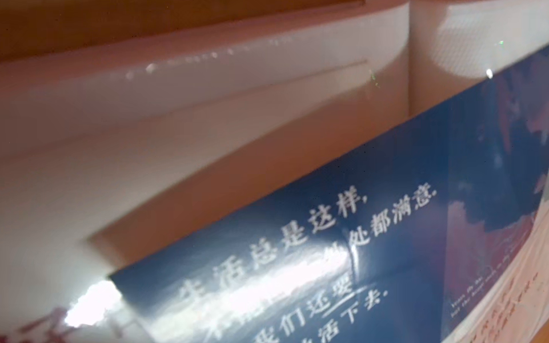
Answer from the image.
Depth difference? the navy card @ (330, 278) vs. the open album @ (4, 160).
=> approximately 3.0 centimeters
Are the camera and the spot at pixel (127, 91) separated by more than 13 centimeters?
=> no
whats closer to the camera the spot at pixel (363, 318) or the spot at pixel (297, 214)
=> the spot at pixel (297, 214)
